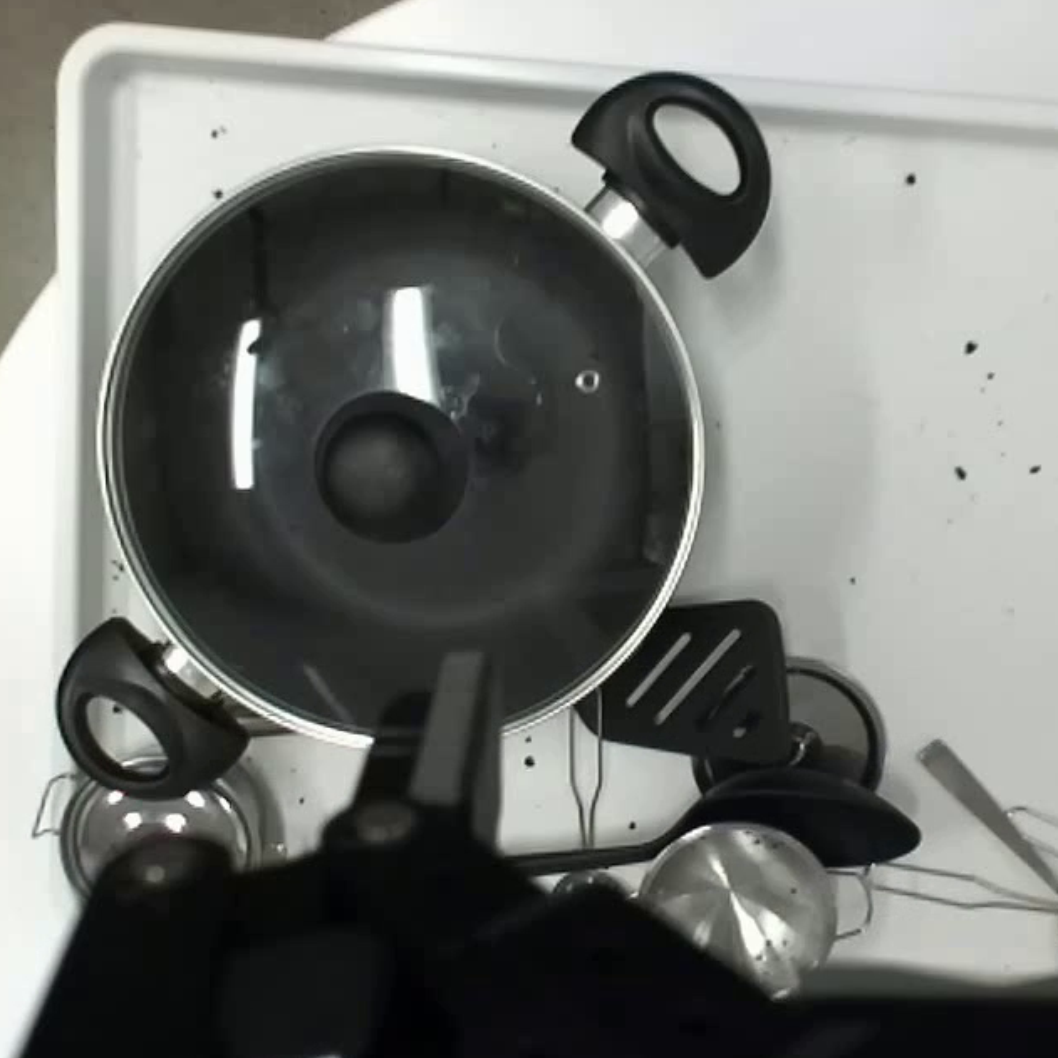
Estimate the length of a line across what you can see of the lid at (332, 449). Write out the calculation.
True size ≈ 24.4 cm
Endpoints: (102, 472), (696, 413)
Size in the image = √((696 - 102)² + (472 - 413)²) = 597 px
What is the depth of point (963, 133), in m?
0.563
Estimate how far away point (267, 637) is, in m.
0.547
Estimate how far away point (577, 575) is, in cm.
55.7
